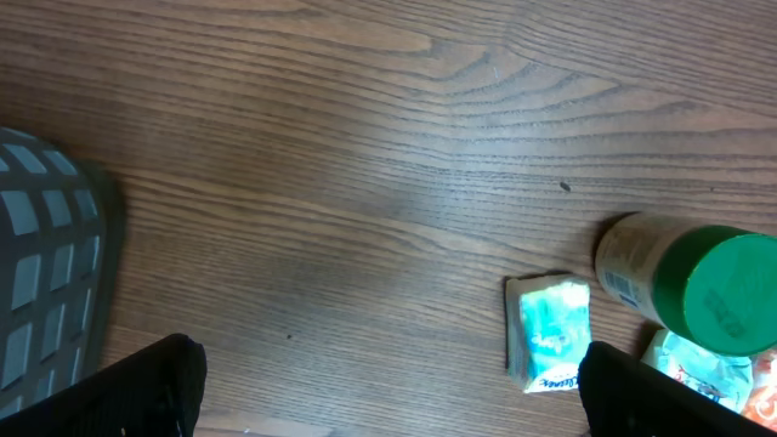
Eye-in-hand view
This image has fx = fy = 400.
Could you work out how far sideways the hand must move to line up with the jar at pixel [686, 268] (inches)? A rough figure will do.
Something like 6 in to the right.
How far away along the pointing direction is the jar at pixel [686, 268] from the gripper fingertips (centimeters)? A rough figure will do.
Roughly 10 cm ahead of the tips.
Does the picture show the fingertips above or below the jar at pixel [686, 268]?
In the picture, the fingertips are below the jar at pixel [686, 268].
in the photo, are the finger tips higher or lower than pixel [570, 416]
In the photo, the finger tips appear higher than pixel [570, 416].
